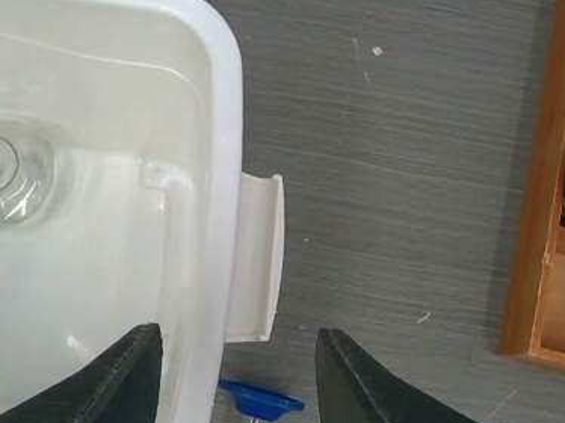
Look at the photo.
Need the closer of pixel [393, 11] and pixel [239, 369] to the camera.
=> Pixel [239, 369].
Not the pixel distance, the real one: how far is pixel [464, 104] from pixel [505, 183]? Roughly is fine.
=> 0.07 m.
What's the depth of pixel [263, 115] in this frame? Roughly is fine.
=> 0.46 m.
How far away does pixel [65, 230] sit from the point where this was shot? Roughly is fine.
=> 0.42 m.
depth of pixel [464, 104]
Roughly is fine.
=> 0.48 m.
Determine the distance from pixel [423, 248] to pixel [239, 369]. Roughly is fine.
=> 0.16 m.
